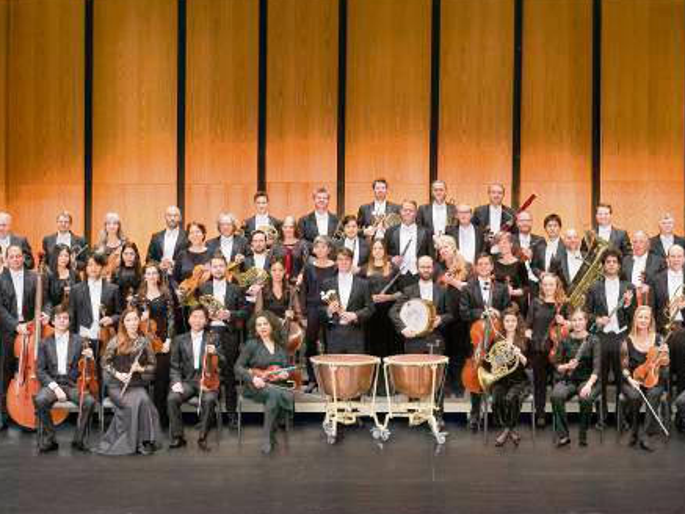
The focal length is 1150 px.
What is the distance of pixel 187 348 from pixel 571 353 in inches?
94.2

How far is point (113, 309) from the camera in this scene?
24.5 feet

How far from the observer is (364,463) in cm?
654

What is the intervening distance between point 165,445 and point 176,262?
4.78 feet

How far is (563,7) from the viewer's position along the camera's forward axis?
9615 millimetres

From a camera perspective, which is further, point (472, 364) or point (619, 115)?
point (619, 115)

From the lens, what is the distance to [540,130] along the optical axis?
964cm

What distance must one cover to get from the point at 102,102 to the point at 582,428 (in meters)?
5.11

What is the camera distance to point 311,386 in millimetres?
8007

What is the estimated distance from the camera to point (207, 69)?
9.79 m

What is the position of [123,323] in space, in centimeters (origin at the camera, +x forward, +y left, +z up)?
(715, 135, -41)

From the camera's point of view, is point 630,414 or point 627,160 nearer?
point 630,414

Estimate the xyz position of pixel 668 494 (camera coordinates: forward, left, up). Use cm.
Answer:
(582, -167, -122)

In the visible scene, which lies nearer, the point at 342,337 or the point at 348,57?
the point at 342,337

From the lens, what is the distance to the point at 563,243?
7.90 metres

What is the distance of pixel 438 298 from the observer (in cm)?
759

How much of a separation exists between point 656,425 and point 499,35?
154 inches

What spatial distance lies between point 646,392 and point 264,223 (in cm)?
305

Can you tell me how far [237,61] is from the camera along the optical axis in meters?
9.79

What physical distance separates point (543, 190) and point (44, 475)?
16.5 feet

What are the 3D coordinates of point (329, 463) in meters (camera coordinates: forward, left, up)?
(6.56, 0.07, -1.18)
